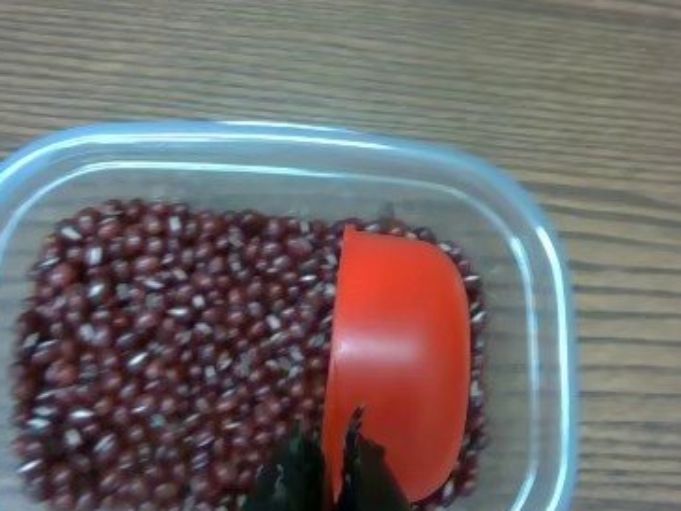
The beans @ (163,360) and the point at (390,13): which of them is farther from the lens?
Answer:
the point at (390,13)
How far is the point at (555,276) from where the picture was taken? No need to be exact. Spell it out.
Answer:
fifteen centimetres
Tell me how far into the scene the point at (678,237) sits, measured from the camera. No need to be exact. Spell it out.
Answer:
twenty-four centimetres
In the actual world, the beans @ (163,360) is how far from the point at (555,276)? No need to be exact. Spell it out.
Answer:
eleven centimetres
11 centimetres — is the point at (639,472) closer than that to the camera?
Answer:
no
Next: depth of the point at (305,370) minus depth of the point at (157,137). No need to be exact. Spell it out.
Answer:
three centimetres
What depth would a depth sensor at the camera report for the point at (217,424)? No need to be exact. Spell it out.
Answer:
eighteen centimetres
